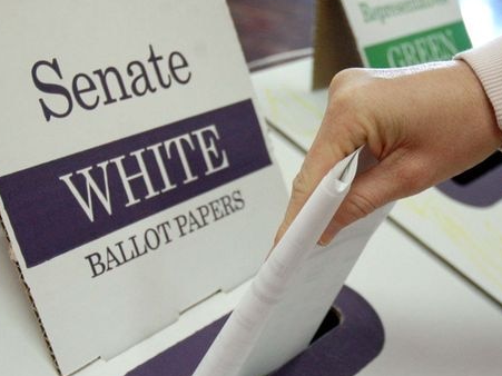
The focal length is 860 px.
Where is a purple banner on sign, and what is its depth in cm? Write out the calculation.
Location: (129, 180)
Endpoints: (13, 223), (261, 131)
Span in the image = sqrt((261 - 13)^2 + (223 - 131)^2) = 265 px
True span ≈ 19.2 cm
Depth = focal length * true span / span in the image = 860 * 19.2 / 265 = 62.3 cm
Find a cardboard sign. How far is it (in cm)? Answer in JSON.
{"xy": [97, 142], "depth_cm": 61.5}
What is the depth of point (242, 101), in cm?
71.7
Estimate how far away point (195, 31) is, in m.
0.69
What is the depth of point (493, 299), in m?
0.78
